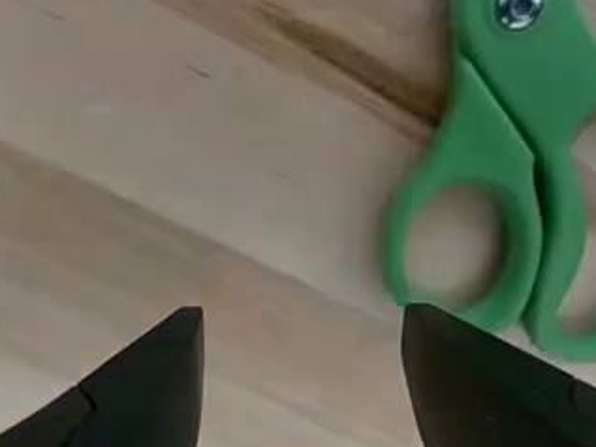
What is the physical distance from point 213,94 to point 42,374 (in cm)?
6.9

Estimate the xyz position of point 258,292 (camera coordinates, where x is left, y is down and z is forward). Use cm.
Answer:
(0.8, 1.3, 11.6)

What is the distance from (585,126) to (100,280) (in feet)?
0.29

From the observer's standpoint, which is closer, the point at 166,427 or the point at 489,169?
the point at 166,427

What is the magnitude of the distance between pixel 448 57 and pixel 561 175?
28 millimetres

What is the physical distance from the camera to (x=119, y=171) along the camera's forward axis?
10.5 cm

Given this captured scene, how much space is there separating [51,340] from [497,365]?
0.08 m

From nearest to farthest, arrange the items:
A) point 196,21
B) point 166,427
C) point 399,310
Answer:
point 166,427, point 196,21, point 399,310

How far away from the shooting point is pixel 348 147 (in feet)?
0.34

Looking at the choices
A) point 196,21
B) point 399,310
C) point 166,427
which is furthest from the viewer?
point 399,310

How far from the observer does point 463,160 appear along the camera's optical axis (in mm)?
104

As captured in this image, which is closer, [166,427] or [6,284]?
[166,427]

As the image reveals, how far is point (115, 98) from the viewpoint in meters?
0.10

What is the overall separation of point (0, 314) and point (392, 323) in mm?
76

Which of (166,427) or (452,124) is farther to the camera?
(452,124)

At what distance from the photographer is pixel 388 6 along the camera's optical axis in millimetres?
96

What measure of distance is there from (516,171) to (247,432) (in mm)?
76

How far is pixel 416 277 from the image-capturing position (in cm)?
11.6

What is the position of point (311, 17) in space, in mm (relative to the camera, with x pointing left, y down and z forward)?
(-2, -32, 96)

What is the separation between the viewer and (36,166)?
0.340ft

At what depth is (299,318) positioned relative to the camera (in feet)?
0.39

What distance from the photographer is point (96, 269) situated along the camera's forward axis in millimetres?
113

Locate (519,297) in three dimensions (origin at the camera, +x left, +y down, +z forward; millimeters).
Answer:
(-41, 14, 115)
